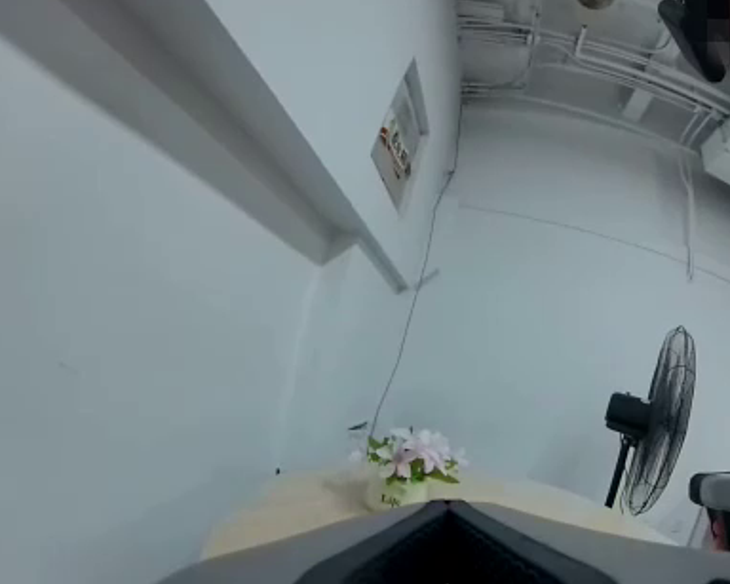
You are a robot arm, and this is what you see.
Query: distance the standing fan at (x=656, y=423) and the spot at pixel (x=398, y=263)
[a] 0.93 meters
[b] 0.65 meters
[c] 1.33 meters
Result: [c] 1.33 meters
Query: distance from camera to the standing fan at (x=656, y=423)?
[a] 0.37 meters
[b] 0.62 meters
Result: [b] 0.62 meters
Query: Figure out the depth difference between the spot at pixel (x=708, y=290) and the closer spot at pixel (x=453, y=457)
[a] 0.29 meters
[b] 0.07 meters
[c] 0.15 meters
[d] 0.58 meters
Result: [d] 0.58 meters
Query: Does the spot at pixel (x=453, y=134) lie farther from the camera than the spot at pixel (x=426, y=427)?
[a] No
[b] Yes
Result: [b] Yes
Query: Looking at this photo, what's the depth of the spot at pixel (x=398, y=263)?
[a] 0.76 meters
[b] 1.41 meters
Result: [b] 1.41 meters
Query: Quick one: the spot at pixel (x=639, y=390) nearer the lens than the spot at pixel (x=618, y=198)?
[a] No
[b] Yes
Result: [b] Yes
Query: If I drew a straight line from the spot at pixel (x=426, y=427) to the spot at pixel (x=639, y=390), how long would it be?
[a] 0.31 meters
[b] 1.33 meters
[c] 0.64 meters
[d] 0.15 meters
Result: [b] 1.33 meters
